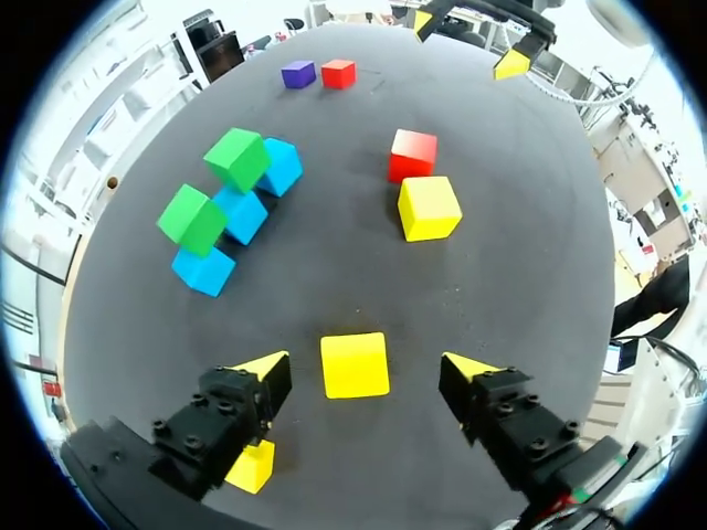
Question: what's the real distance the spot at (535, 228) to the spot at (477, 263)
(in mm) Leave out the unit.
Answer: 74

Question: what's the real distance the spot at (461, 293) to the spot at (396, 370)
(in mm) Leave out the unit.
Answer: 65

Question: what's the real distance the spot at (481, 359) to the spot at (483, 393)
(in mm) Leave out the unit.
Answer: 73

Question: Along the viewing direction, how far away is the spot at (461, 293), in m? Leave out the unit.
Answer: 0.142

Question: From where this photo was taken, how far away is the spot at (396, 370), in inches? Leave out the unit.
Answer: 5.1

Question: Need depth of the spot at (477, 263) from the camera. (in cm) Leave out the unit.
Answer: 14.8

